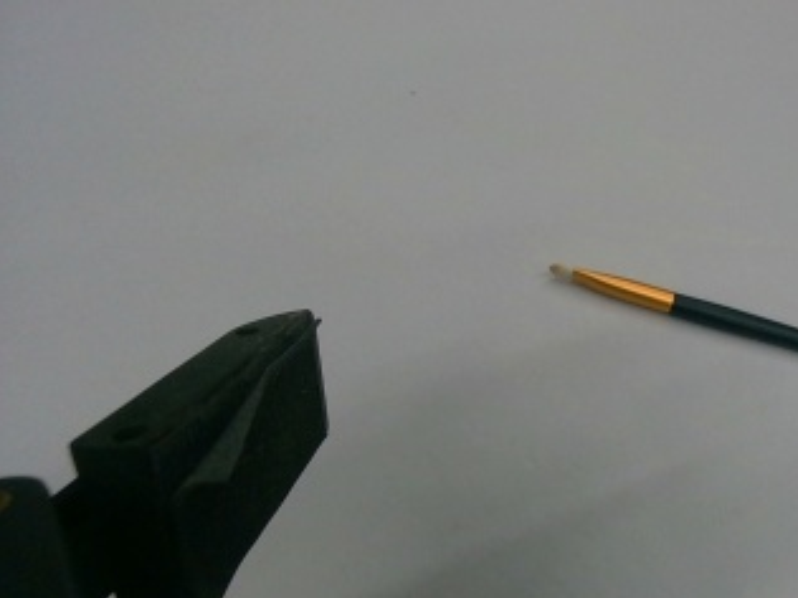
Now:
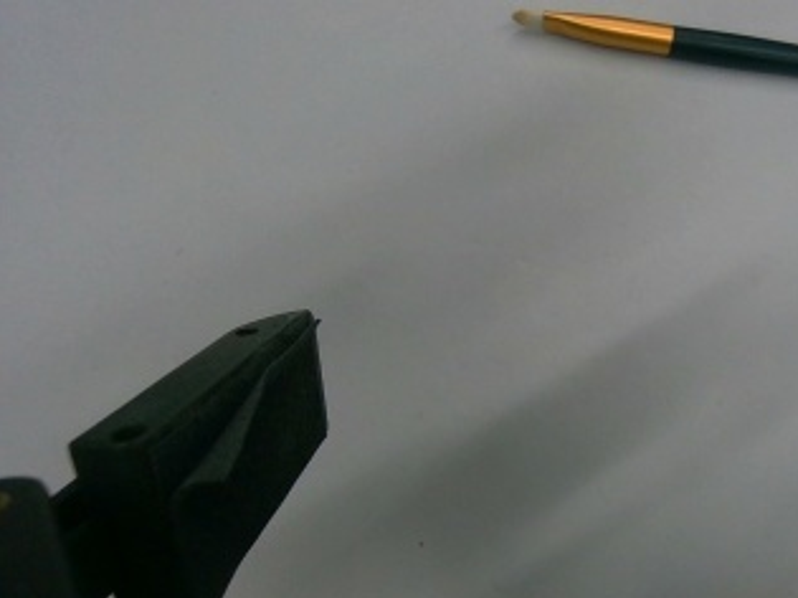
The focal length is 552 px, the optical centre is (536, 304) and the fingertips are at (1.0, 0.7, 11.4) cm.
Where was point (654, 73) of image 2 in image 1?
[657, 326]
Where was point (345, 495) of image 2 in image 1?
out of view
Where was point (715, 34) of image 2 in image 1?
[707, 303]
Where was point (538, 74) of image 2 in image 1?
[562, 312]
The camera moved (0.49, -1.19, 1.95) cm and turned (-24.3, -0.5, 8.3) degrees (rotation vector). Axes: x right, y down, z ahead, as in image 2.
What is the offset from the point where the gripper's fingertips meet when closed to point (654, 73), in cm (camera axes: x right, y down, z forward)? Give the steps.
Match in image 1: (657, 326)
Lens distortion: small
Corrected for the turn = (657, 326) rotated by (24.3, 0.5, -8.3) degrees = (657, 61)
Shift in y = 61 - 73 = -12 px
Pixels from centre = 61 - 304 = -243 px
Depth = (focal length × move down - pixels from centre × move ahead) / shift = (552 × (-1.19) - (-243) × 1.95) / (-12) = (-656.88 - (-473.85)) / (-12) = -183.03 / (-12) = 15.3 cm
Right of the camera = (x - centre x) × depth / focal length = (654 - 536) × 15.3 / 552 = 3.3 cm
Down from the camera = (y - centre y) × depth / focal length = (73 - 304) × 15.3 / 552 = -6.4 cm
From the fingertips = (right, down, depth) - fingertips = (3.3, -6.4, 15.3) - (1.0, 0.7, 11.4) = (2.3, -7.1, 3.9) cm
Is that point where the fingertips would close? no
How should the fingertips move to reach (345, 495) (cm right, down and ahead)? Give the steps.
Match in image 1: out of view, so can't triangulate
Depth by eye ≈ 13.2 cm
Right of the camera = (x - centre x) × depth / focal length = (345 - 536) × 13.2 / 552 = -4.6 cm
Down from the camera = (y - centre y) × depth / focal length = (495 - 304) × 13.2 / 552 = 4.6 cm
From the fingertips = (right, down, depth) - fingertips = (-4.6, 4.6, 13.2) - (1.0, 0.7, 11.4) = (-5.6, 3.9, 1.8) cm
Is that point where the fingertips would close? no
